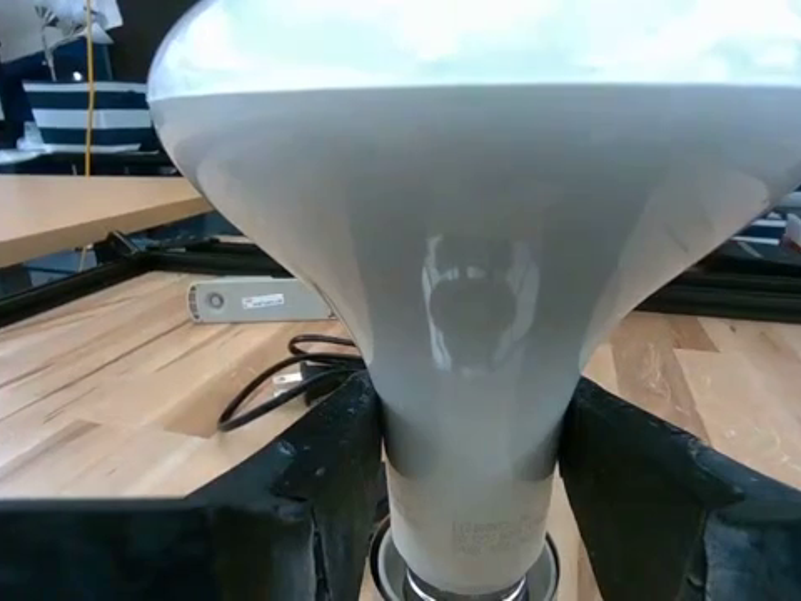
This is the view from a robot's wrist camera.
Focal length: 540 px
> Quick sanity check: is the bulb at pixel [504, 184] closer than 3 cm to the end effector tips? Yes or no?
no
